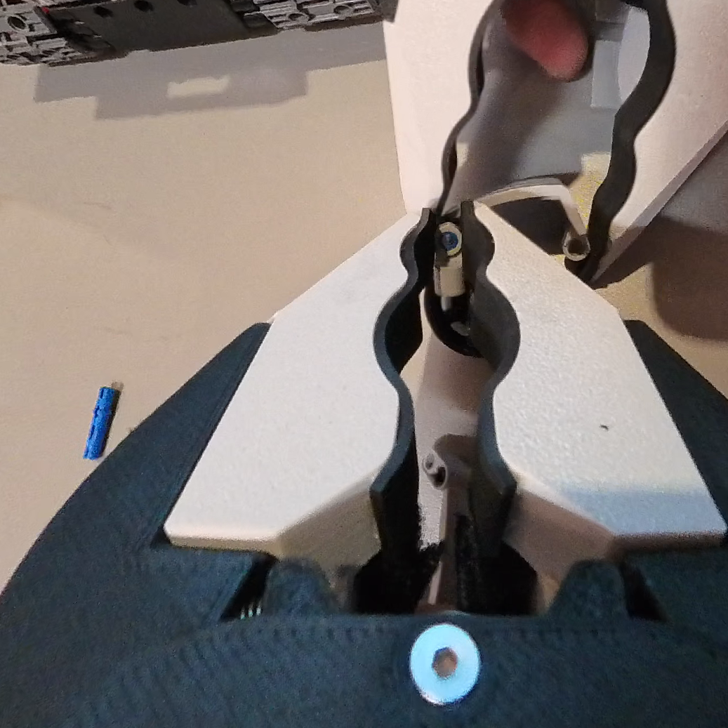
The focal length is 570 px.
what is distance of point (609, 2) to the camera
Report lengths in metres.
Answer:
0.162 metres
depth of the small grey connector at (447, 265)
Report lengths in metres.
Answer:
0.134 metres
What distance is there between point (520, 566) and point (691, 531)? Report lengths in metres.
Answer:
0.108 metres
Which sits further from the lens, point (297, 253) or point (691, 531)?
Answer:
point (297, 253)
